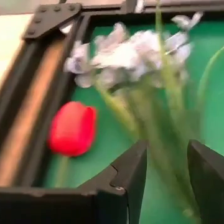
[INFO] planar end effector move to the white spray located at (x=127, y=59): 0.025 metres to the left, then 0.038 metres up
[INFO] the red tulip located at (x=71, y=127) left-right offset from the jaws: 0.070 metres to the left
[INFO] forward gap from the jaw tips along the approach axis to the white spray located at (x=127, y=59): 0.107 metres
